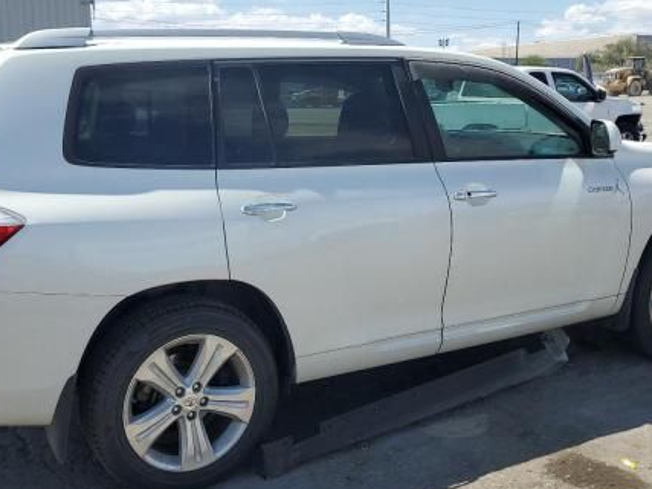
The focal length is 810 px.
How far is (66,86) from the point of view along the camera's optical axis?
123 inches

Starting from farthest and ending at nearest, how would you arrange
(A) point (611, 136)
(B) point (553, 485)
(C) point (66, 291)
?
(A) point (611, 136) → (B) point (553, 485) → (C) point (66, 291)

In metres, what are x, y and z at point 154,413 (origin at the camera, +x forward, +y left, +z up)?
(3.25, 0.69, -0.68)

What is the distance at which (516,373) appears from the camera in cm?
448

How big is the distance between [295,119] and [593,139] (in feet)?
5.68

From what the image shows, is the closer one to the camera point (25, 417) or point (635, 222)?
point (25, 417)

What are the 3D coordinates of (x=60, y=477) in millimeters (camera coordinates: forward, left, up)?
(3543, 1178, -1032)

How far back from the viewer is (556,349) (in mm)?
4573

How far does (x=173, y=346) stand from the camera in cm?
323

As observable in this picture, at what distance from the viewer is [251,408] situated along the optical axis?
3438 millimetres

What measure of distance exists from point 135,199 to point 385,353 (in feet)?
4.54

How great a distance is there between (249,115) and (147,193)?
0.61m

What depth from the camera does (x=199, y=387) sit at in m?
3.31

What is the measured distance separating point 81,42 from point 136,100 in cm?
39

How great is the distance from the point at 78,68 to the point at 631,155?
301cm

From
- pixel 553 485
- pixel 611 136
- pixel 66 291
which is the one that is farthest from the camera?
pixel 611 136

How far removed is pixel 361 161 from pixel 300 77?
1.54 feet

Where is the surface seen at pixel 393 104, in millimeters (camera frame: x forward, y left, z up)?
(3828, -317, 662)

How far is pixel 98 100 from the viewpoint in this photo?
10.5ft

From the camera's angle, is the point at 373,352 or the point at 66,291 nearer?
the point at 66,291

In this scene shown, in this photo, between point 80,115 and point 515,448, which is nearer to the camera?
point 80,115

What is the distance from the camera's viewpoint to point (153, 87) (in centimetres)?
330

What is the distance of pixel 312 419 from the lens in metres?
4.13
